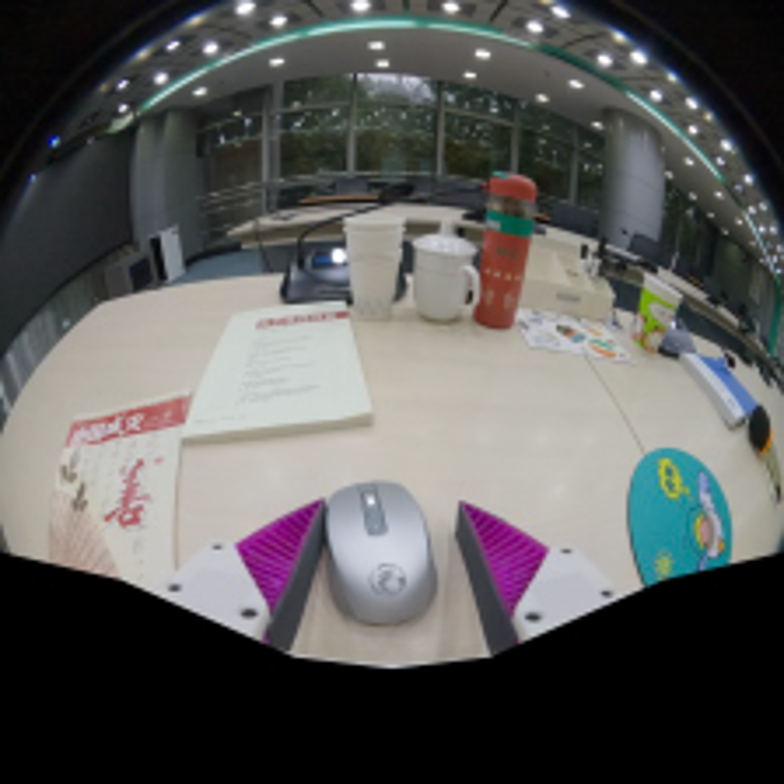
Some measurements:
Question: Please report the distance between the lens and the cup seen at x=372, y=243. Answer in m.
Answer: 0.345 m

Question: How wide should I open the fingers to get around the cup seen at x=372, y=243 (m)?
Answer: 0.059 m

